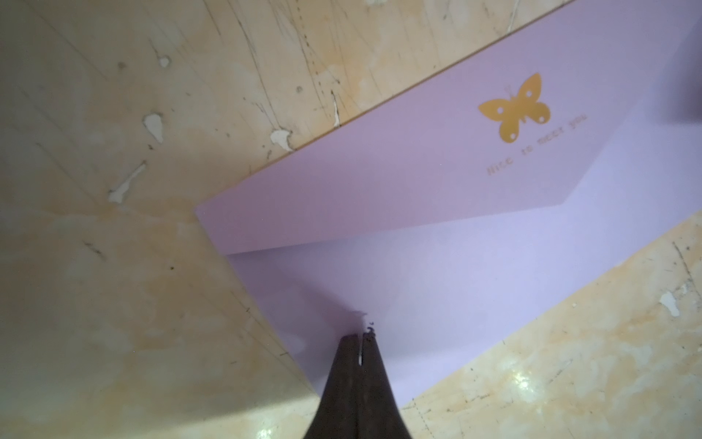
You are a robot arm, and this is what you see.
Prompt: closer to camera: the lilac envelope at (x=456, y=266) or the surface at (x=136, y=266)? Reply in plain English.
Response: It's the surface at (x=136, y=266).

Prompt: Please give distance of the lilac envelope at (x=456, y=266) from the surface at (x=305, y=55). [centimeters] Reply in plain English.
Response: About 8.9 cm.

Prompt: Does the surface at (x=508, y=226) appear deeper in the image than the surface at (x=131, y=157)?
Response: Yes

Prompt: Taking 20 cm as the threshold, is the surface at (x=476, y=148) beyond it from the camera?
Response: No

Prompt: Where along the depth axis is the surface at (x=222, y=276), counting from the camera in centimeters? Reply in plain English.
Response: Somewhere near 8.3 cm.

